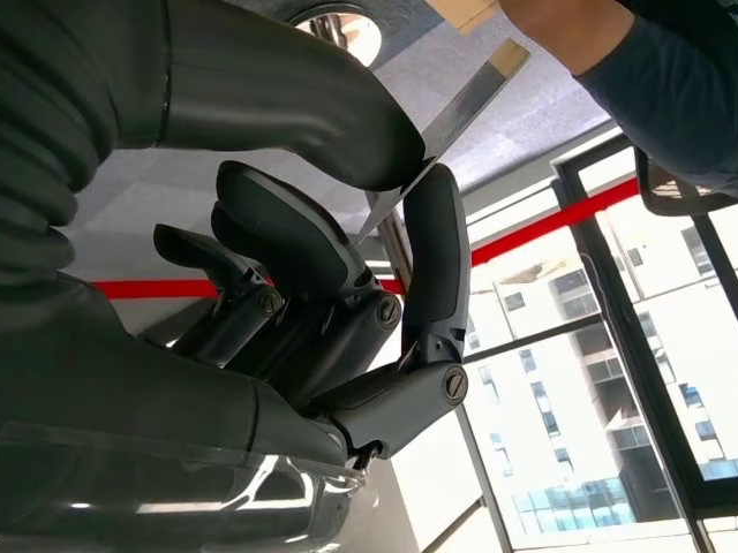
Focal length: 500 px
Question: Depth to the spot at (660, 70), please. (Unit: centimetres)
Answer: 41.7

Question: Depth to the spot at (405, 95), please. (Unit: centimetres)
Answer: 156.8

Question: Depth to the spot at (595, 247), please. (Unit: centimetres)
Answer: 222.2

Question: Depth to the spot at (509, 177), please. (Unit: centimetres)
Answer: 226.1

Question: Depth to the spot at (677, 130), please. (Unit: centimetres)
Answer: 43.6

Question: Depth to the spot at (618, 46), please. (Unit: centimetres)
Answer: 41.4

